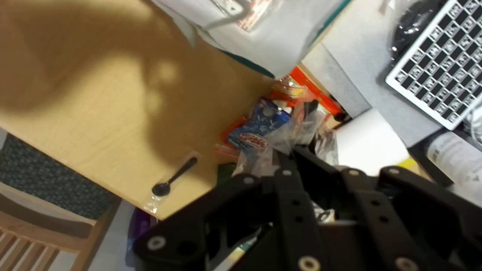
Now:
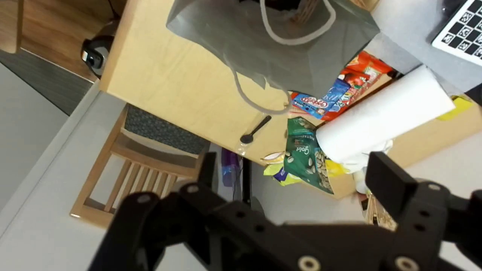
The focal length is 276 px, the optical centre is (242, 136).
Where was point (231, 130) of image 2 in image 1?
[141, 175]
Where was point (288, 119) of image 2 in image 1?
[219, 166]
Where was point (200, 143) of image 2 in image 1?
[100, 204]
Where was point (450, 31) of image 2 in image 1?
[403, 68]
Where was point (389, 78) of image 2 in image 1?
[337, 122]
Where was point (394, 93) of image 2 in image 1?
[345, 136]
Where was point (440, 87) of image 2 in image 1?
[395, 133]
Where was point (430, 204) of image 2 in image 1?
on the gripper
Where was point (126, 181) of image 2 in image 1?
out of view
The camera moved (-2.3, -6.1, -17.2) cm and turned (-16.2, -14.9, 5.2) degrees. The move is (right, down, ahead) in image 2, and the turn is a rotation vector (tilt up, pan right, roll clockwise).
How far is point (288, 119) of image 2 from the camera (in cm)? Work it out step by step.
Same point in image 1: (219, 166)
Lens distortion: small
With the camera's turn undone = (219, 166) rotated by (16.2, 14.9, -5.2) degrees = (291, 86)
Disparity in y = 86 - 119 = -33 px
Pixels from centre = 86 - 136 = -50 px
Depth = (focal length * move down - pixels from centre * move ahead) / disparity = (276 * (-6.1) - (-50) * (-17.2)) / (-33) = (-1683.6 - 860) / (-33) = -2543.6 / (-33) = 77.1 cm
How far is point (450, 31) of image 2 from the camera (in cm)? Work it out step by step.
Same point in image 1: (403, 68)
Lens distortion: small
With the camera's turn undone = (403, 68) rotated by (16.2, 14.9, -5.2) degrees = (543, -80)
Disparity in y = -80 - 31 = -111 px
Pixels from centre = -80 - 136 = -216 px
Depth = (focal length * move down - pixels from centre * move ahead) / disparity = (276 * (-6.1) - (-216) * (-17.2)) / (-111) = (-1683.6 - 3715.2) / (-111) = -5398.8 / (-111) = 48.6 cm
